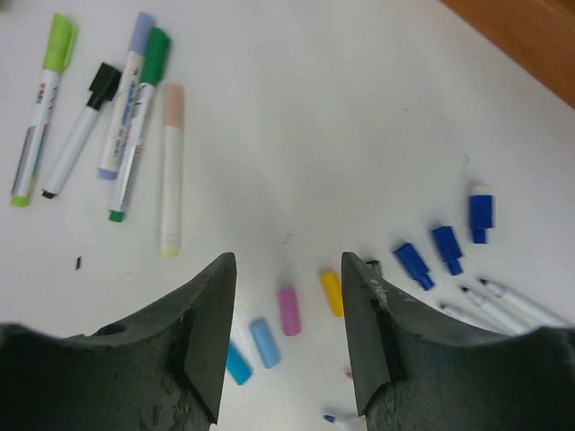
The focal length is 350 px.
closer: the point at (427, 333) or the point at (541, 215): point at (427, 333)
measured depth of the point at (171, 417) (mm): 72
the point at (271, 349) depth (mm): 237
